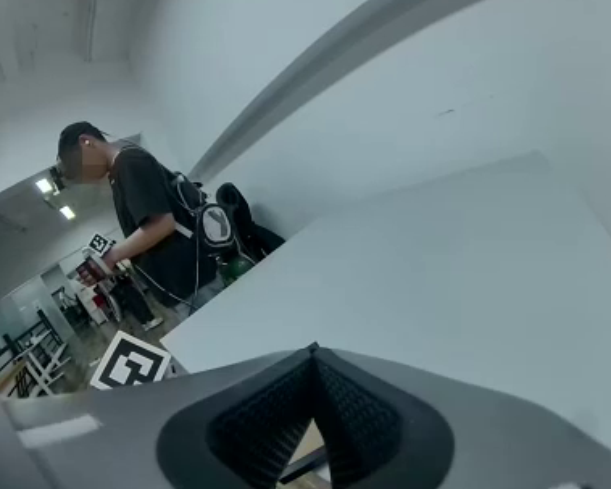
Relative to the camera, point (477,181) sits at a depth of 68 cm.
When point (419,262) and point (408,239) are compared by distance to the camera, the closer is point (419,262).
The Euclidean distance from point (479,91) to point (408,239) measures 65 cm.
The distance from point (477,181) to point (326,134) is 77 cm.
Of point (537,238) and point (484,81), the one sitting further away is point (484,81).
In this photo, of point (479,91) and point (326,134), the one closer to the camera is point (479,91).
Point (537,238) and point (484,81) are 67 cm apart.
